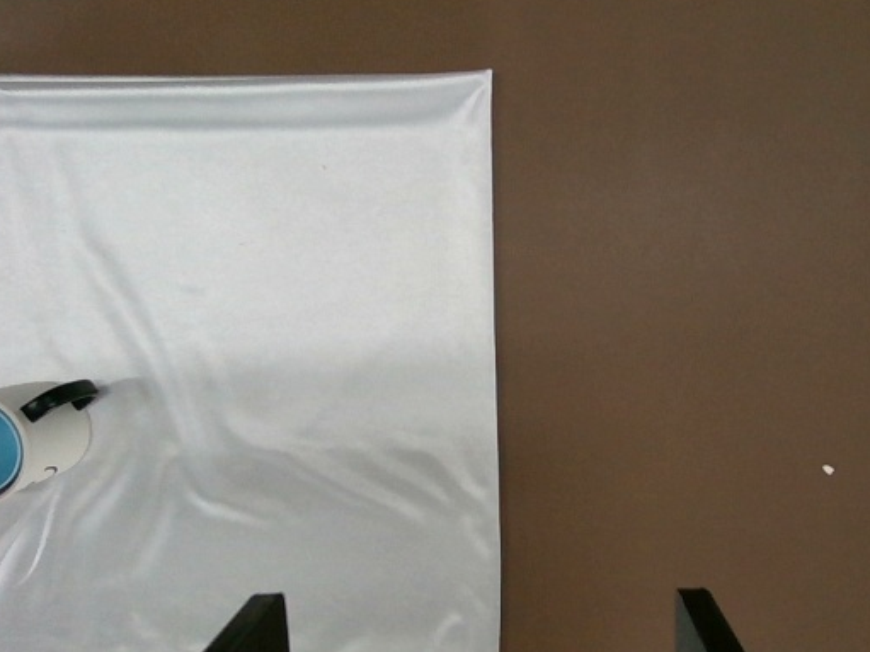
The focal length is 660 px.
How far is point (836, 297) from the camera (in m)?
0.579
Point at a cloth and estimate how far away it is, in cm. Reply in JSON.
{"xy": [256, 254], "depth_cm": 58.4}
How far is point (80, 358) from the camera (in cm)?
59.8
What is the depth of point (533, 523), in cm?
61.2
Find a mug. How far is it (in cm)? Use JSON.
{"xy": [33, 424], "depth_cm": 53.0}
